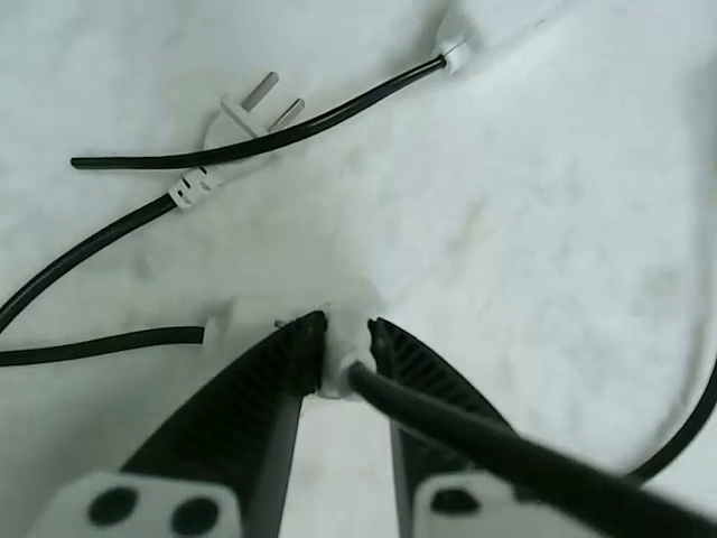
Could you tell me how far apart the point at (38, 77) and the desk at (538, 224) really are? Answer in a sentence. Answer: A string stretched from the point at (38, 77) to the desk at (538, 224) would measure 18.0 centimeters.
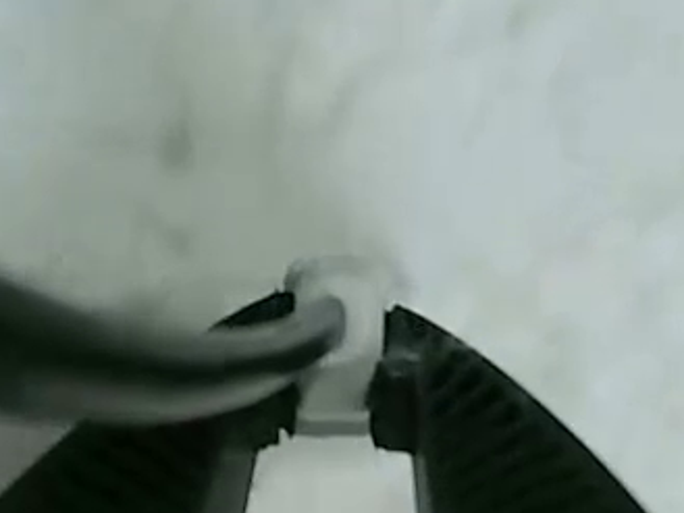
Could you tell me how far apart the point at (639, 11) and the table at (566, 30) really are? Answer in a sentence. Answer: A string stretched from the point at (639, 11) to the table at (566, 30) would measure 1.7 centimeters.
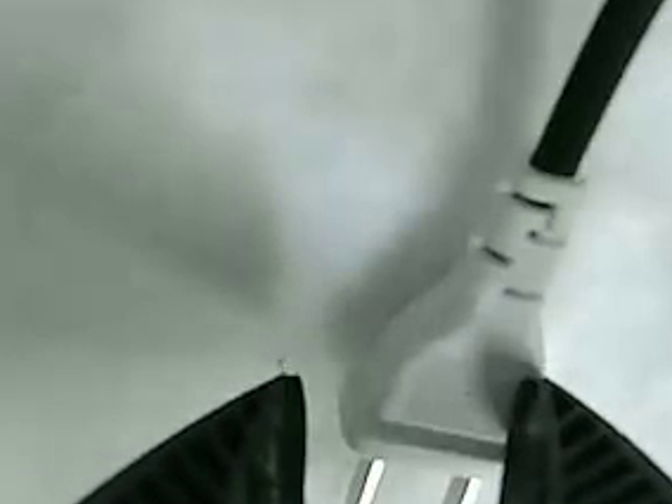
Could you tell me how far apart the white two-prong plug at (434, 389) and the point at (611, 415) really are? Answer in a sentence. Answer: A string stretched from the white two-prong plug at (434, 389) to the point at (611, 415) would measure 2.9 centimeters.
